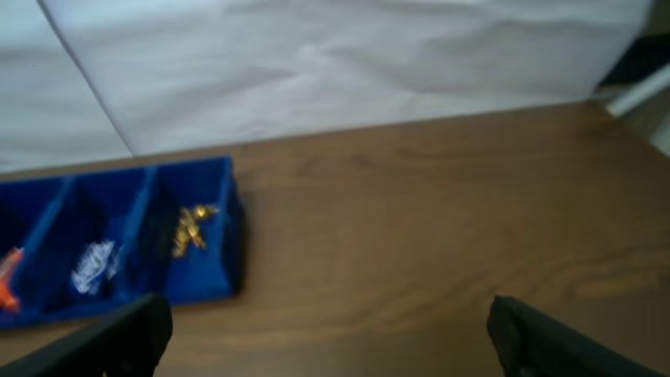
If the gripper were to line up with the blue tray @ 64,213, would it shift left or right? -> left
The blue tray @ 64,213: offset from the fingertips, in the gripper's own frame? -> 31.1 cm left, 13.1 cm down and 25.1 cm forward
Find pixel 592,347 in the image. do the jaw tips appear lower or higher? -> higher
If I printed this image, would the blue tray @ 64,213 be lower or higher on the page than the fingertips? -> higher
